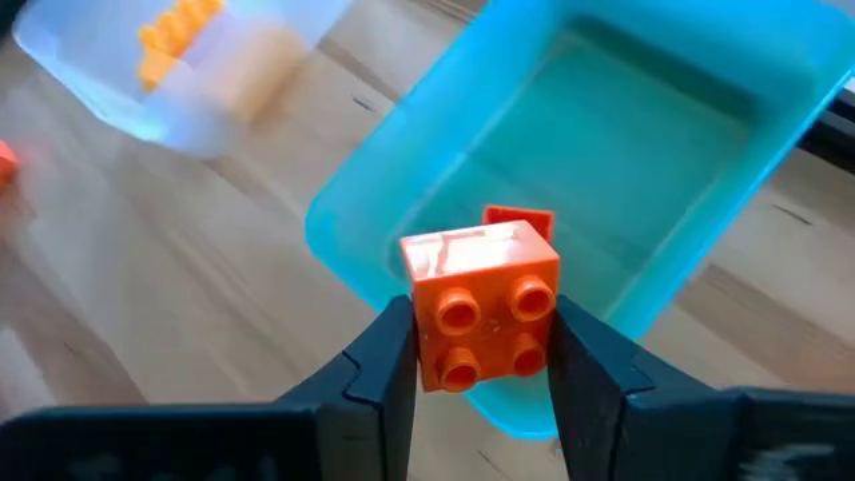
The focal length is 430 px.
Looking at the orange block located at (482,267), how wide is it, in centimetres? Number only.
2.9
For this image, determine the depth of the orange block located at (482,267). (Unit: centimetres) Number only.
9.1
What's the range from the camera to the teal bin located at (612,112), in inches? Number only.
8.9
